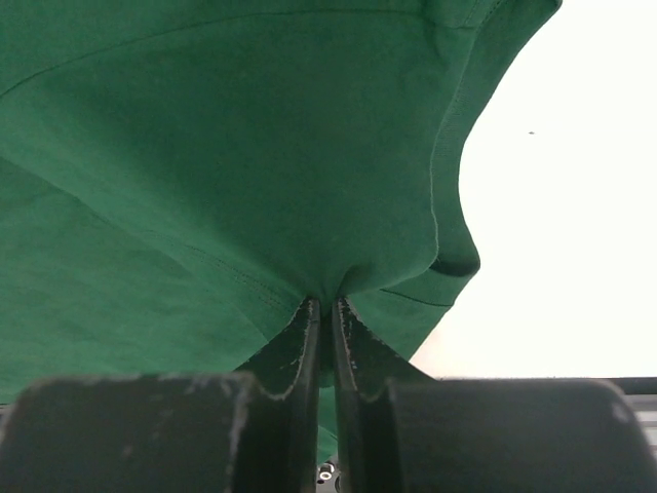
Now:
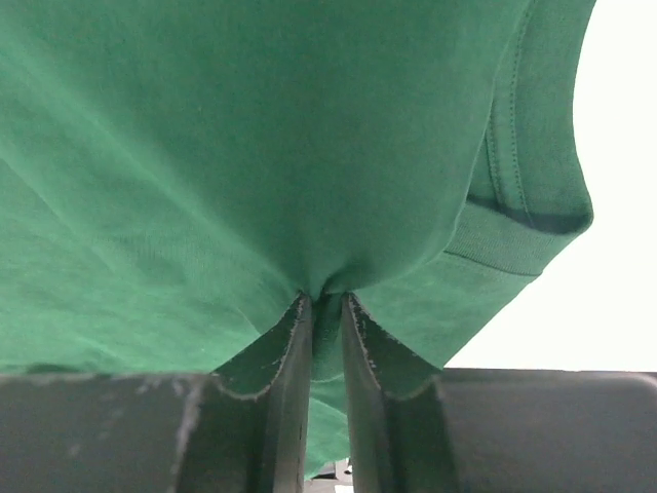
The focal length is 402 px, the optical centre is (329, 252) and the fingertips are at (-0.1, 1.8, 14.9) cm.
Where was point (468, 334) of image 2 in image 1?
[409, 353]
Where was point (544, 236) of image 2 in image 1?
[450, 278]
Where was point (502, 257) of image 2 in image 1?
[425, 293]
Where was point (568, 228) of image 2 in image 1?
[465, 272]
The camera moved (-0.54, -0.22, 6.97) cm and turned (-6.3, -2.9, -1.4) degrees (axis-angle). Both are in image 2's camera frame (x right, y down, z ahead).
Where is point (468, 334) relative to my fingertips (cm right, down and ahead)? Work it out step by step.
In image 1: (409, 353)
Lens distortion: small
Without the rotation = (409, 353) rotated by (6.3, 2.9, 1.4) degrees = (426, 310)
Parallax in x = 426 - 468 = -42 px
Pixels from centre = 426 - 329 = 97 px
Depth = (focal length * move right - pixels from centre * move ahead) / parallax = (402 * (-0.54) - 97 * 6.97) / (-42) = (-217.08 - 676.09) / (-42) = -893.17 / (-42) = 21.3 cm
Right of the camera = (x - centre x) * depth / focal length = (468 - 329) * 21.3 / 402 = 7.4 cm
Down from the camera = (y - centre y) * depth / focal length = (334 - 252) * 21.3 / 402 = 4.3 cm
From the fingertips = (right, down, depth) - fingertips = (7.4, 4.3, 21.3) - (-0.1, 1.8, 14.9) = (7.5, 2.5, 6.4) cm
Is that point where the fingertips would close? no
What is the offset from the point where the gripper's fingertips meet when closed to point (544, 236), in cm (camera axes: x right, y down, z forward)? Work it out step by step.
In image 1: (450, 278)
Lens distortion: small
Without the rotation = (450, 278) rotated by (6.3, 2.9, 1.4) degrees = (472, 237)
Parallax in x = 472 - 544 = -72 px
Pixels from centre = 472 - 329 = 143 px
Depth = (focal length * move right - pixels from centre * move ahead) / parallax = (402 * (-0.54) - 143 * 6.97) / (-72) = (-217.08 - 996.71) / (-72) = -1213.79 / (-72) = 16.9 cm
Right of the camera = (x - centre x) * depth / focal length = (544 - 329) * 16.9 / 402 = 9.0 cm
Down from the camera = (y - centre y) * depth / focal length = (236 - 252) * 16.9 / 402 = -0.7 cm
From the fingertips = (right, down, depth) - fingertips = (9.0, -0.7, 16.9) - (-0.1, 1.8, 14.9) = (9.1, -2.5, 2.0) cm
Is that point where the fingertips would close? no
